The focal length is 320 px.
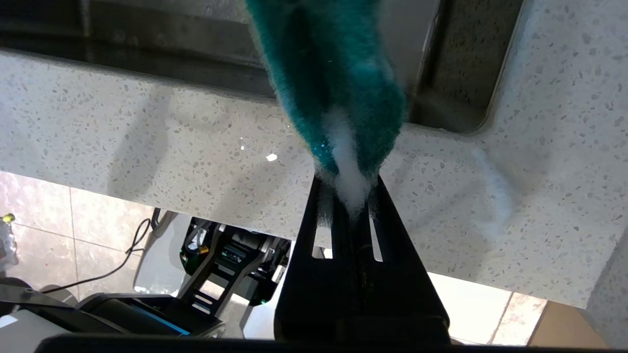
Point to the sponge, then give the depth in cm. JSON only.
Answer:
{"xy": [338, 88], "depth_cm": 8.6}

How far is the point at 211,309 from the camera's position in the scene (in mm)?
817

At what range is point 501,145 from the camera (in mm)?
197

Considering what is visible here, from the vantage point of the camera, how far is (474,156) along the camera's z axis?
0.201 metres

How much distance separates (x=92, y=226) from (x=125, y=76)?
4.505 ft

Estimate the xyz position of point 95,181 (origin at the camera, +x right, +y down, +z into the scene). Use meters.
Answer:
(-0.180, 0.004, 0.256)

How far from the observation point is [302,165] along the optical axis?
223mm

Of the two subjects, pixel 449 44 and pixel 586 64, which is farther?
pixel 449 44

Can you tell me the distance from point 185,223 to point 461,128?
0.930m

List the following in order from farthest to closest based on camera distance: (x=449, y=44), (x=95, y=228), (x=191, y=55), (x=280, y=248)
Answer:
(x=95, y=228) → (x=280, y=248) → (x=191, y=55) → (x=449, y=44)

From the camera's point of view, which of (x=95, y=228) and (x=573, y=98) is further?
(x=95, y=228)

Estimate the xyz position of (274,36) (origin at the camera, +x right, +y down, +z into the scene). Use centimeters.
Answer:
(-1.1, -3.5, 7.8)

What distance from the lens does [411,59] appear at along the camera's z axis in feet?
1.213

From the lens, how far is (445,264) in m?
0.225

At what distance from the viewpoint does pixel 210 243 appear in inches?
38.58

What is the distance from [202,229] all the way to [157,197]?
77.8 cm

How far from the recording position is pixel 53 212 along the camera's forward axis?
1.327 metres

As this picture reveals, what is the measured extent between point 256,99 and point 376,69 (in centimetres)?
14.8
